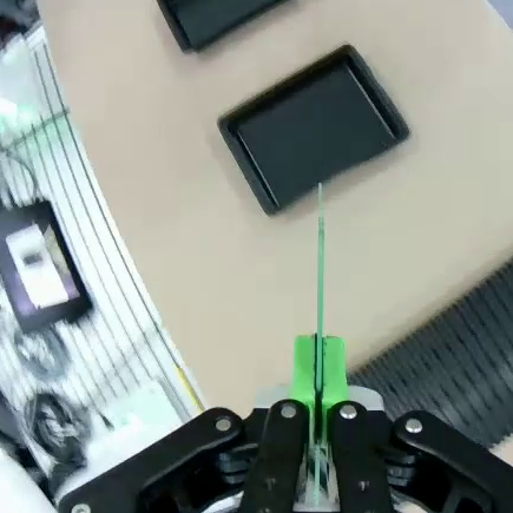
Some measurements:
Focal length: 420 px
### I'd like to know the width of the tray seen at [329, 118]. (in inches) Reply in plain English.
Just about 5.1 inches.

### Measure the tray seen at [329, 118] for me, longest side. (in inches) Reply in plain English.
I make the tray seen at [329, 118] about 7.5 inches.

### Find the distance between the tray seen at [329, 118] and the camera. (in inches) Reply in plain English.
The camera is 19.7 inches from the tray seen at [329, 118].

